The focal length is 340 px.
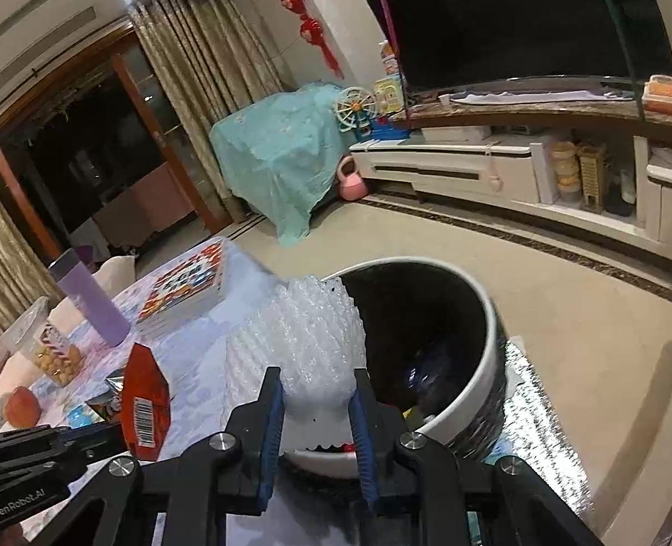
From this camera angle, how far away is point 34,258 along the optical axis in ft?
6.445

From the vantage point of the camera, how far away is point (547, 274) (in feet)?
2.947

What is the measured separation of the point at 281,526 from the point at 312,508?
0.027 m

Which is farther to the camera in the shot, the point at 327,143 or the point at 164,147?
the point at 164,147

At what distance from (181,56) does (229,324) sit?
2.699 m

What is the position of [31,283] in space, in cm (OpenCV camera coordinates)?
(-251.7, 5.0, 194.8)

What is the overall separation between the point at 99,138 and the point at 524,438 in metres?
3.982

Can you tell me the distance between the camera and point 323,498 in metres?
0.198

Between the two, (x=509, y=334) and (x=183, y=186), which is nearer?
(x=509, y=334)

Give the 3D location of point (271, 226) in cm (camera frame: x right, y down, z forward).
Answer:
(-43.7, -31.8, 227.7)

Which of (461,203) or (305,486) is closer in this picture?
(305,486)

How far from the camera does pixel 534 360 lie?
704 mm

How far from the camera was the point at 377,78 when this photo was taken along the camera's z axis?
1793mm

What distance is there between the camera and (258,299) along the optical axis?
1.409 ft

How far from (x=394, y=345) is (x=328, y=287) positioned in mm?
221

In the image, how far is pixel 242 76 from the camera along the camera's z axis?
2.402 metres

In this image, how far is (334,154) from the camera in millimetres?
1912
